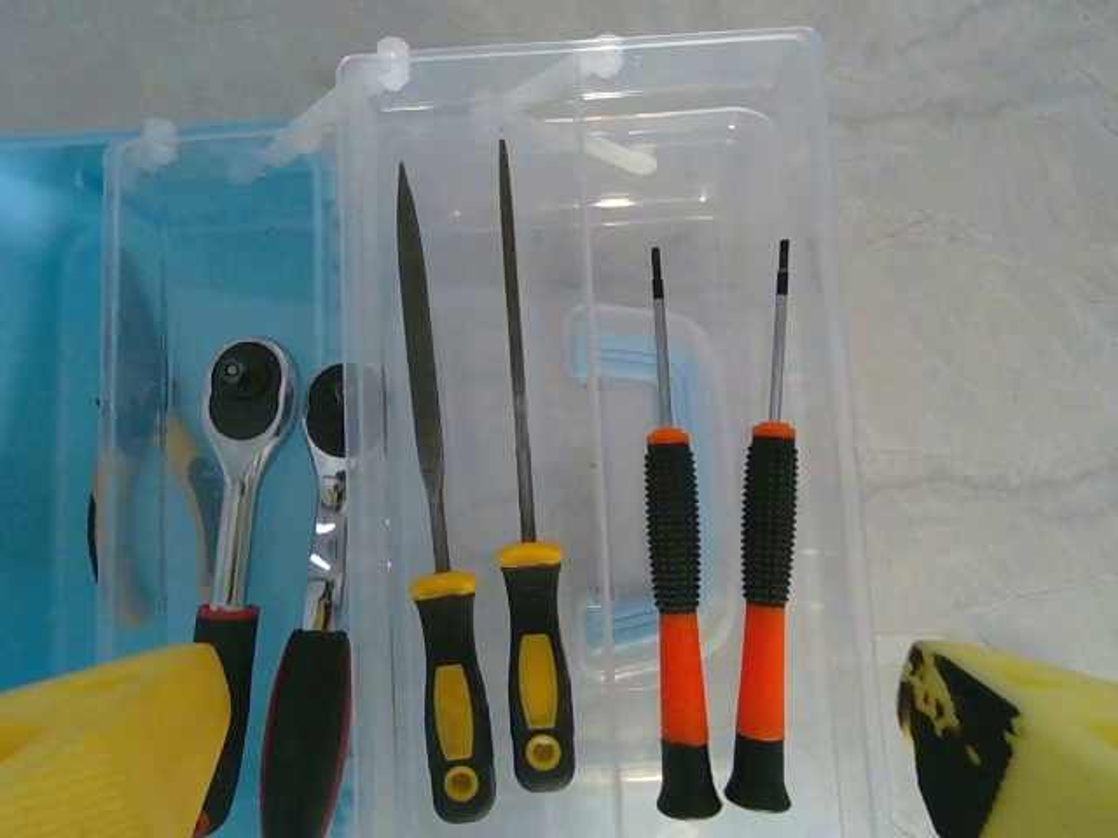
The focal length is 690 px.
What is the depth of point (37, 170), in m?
0.251
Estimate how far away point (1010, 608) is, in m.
0.284
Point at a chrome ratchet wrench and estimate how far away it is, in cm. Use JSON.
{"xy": [250, 384], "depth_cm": 21.1}
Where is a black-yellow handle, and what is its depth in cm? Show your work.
Position in the image: (542, 714)
Edges: (529, 544), (545, 789)
Size in pixels = sqrt((545 - 529)**2 + (789 - 544)**2) = 246 px
Real size ~ 6.0 cm
Depth = focal length * real size / size in pixels = 690 * 6.0 / 246 = 16.8 cm
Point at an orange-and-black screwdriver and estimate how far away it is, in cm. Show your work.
Position in the image: (755, 786)
Edges: (742, 524), (793, 525)
Size in pixels = sqrt((793 - 742)**2 + (525 - 524)**2) = 51 px
Real size ~ 1.2 cm
Depth = focal length * real size / size in pixels = 690 * 1.2 / 51 = 16.2 cm
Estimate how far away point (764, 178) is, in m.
0.304
